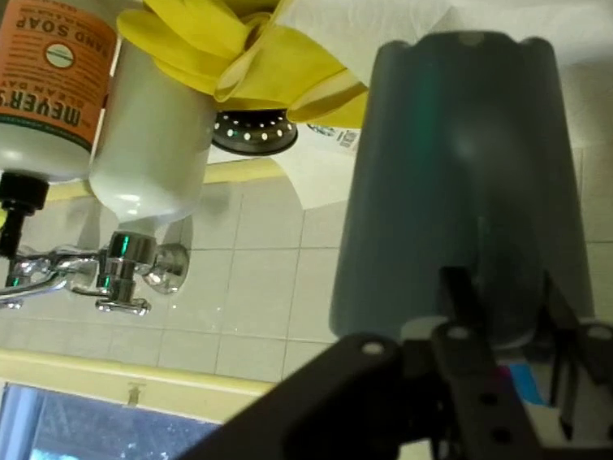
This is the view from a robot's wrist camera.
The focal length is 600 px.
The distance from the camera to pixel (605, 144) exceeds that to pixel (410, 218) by 35.4 cm.
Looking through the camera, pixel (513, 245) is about 15.8 cm away.
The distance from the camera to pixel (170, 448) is 97.2 cm.
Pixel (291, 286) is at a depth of 73.3 cm.
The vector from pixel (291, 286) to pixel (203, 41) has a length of 39.3 cm.
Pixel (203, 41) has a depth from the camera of 39.0 cm.
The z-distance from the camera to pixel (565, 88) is 44.4 cm.
